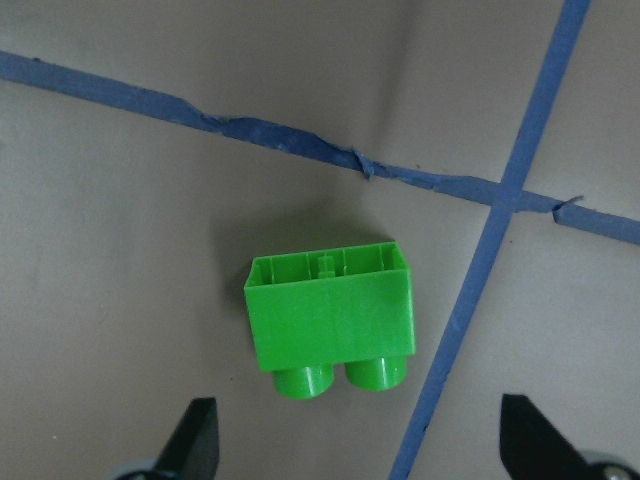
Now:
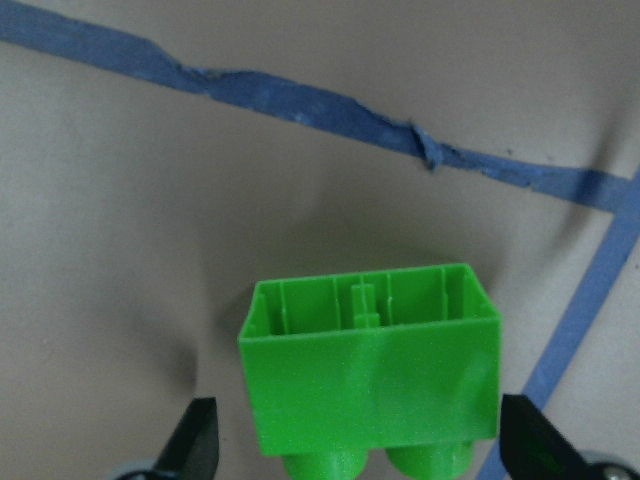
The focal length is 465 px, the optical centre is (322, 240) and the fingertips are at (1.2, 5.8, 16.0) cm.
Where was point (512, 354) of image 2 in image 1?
[433, 306]
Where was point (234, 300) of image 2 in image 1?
[238, 272]
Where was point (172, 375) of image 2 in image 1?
[193, 326]
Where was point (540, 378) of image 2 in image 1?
[455, 324]
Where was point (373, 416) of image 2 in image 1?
[334, 339]
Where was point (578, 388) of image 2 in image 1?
[482, 332]
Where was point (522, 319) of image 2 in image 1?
[438, 280]
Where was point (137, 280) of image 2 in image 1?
[170, 259]
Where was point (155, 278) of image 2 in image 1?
[182, 258]
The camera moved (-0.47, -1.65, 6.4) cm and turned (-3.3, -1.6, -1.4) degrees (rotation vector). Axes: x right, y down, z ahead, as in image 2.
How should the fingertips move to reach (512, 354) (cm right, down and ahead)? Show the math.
Same point in image 1: (433, 306)
Lens distortion: small
Corrected for the turn = (433, 306) rotated by (3.3, 1.6, 1.4) degrees = (445, 282)
Disparity in y = 282 − 354 = -72 px
Pixels from centre = 282 − 240 = 42 px
Depth = (focal length × move down − pixels from centre × move ahead) ÷ disparity = (465 × (-1.65) − 42 × 6.4) ÷ (-72) = (-767.25 − 268.8) ÷ (-72) = -1036.05 ÷ (-72) = 14.4 cm
Right of the camera = (x − centre x) × depth ÷ focal length = (512 − 322) × 14.4 ÷ 465 = 5.9 cm
Down from the camera = (y − centre y) × depth ÷ focal length = (354 − 240) × 14.4 ÷ 465 = 3.5 cm
Offset = (right, down, depth) − fingertips = (5.9, 3.5, 14.4) − (1.2, 5.8, 16.0) = (4.7, -2.3, -1.6) cm
Between the fingers? no
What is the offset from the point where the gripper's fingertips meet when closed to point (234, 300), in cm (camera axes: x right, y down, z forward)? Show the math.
Same point in image 1: (238, 272)
Lens distortion: small
Corrected for the turn = (238, 272) rotated by (3.3, 1.6, 1.4) degrees = (251, 243)
Disparity in y = 243 − 300 = -57 px
Pixels from centre = 243 − 240 = 3 px
Depth = (focal length × move down − pixels from centre × move ahead) ÷ disparity = (465 × (-1.65) − 3 × 6.4) ÷ (-57) = (-767.25 − 19.2) ÷ (-57) = -786.45 ÷ (-57) = 13.8 cm
Right of the camera = (x − centre x) × depth ÷ focal length = (234 − 322) × 13.8 ÷ 465 = -2.6 cm
Down from the camera = (y − centre y) × depth ÷ focal length = (300 − 240) × 13.8 ÷ 465 = 1.8 cm
Offset = (right, down, depth) − fingertips = (-2.6, 1.8, 13.8) − (1.2, 5.8, 16.0) = (-3.8, -4.0, -2.2) cm
Between the fingers? no
